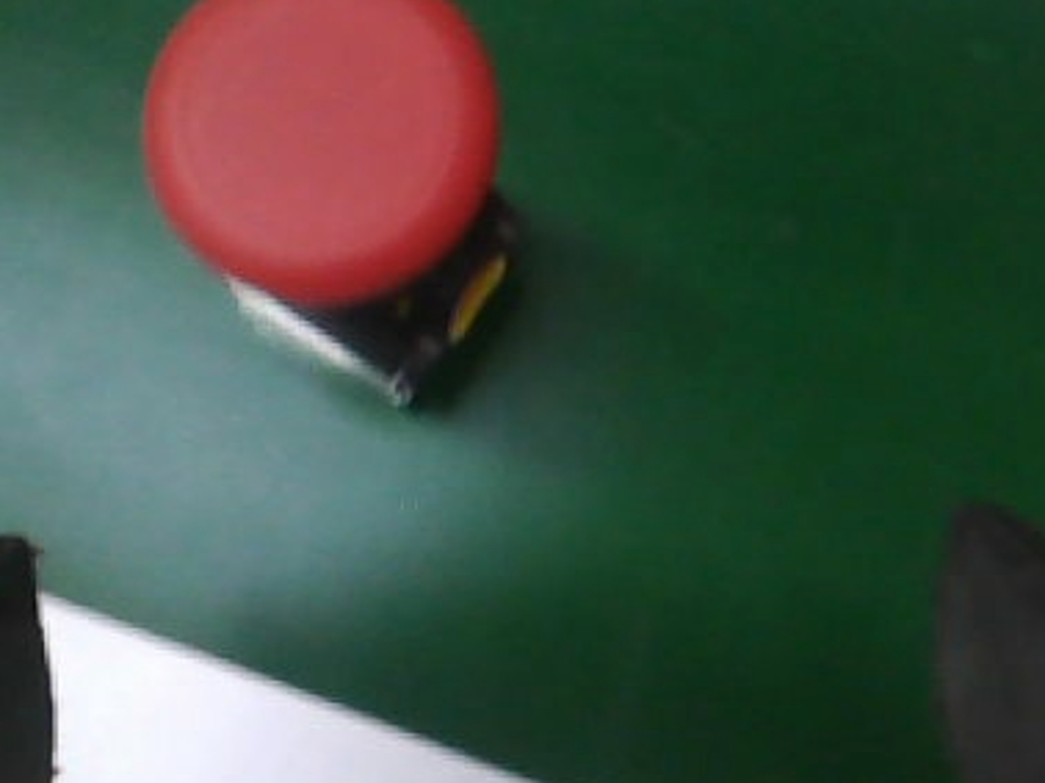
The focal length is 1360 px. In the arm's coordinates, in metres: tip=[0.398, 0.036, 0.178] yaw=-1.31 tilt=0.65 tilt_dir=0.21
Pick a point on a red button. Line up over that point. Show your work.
Red button: pixel (324, 100)
Going straight down, the gripper lands at: (489, 646)
Gap right in the image ≈ -0.018 m
Gap up in the image ≈ 0.052 m
Image right, in the arm's axes = (cos(yaw), sin(yaw)) = (cos(-1.31), sin(-1.31)) = (0.258, -0.966)
Image up, in the arm's axes = (-sin(yaw), cos(yaw)) = (0.966, 0.258)
Move = gap right · image right + gap up · image up = -0.018 · (0.258, -0.966) + 0.052 · (0.966, 0.258) = (0.046, 0.031) m
Target = tip + move = (0.398, 0.036) + (0.046, 0.031) = (0.444, 0.067) m
Distance to move = √(0.046² + 0.031²) = 0.055 m
Lined up already (within 0.02 m)? 0.055 ≥ 0.02, so no
